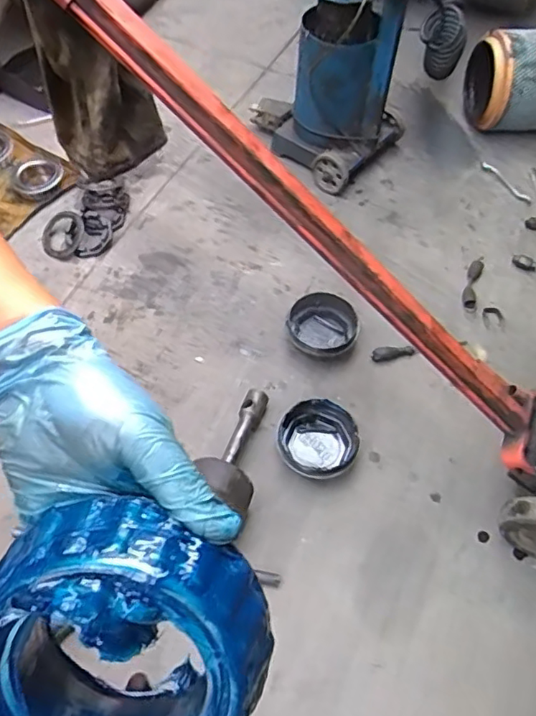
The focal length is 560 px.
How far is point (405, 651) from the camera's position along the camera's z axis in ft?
3.167

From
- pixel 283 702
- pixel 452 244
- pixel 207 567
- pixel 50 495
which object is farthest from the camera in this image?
pixel 452 244

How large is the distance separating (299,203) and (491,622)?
2.617 ft

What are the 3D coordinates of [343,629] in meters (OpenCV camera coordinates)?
(0.132, 0.474, 0.981)

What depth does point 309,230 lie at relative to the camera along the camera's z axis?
0.799 meters

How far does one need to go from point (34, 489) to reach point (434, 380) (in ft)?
3.503

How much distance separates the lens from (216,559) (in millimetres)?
255

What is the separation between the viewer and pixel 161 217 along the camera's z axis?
58.86 inches

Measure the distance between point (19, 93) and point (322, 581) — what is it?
1.657m

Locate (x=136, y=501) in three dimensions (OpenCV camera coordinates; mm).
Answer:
(-61, 67, 263)

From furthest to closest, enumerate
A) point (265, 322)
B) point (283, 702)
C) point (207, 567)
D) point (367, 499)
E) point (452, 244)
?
point (452, 244) > point (265, 322) > point (367, 499) > point (283, 702) > point (207, 567)

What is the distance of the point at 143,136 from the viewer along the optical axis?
0.876 meters

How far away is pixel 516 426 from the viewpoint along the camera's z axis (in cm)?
96.4

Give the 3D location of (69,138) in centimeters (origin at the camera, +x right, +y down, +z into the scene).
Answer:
(-31.3, -34.6, 87.9)

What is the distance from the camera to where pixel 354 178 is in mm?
1532

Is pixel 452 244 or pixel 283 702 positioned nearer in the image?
pixel 283 702

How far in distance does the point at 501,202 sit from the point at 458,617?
1.129 m

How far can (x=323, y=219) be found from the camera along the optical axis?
30.88 inches

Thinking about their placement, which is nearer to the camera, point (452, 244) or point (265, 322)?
point (265, 322)

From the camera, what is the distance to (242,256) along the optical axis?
143.5 cm

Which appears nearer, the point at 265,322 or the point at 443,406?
the point at 443,406

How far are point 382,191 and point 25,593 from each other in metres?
1.518

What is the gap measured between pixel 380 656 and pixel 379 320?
717 mm
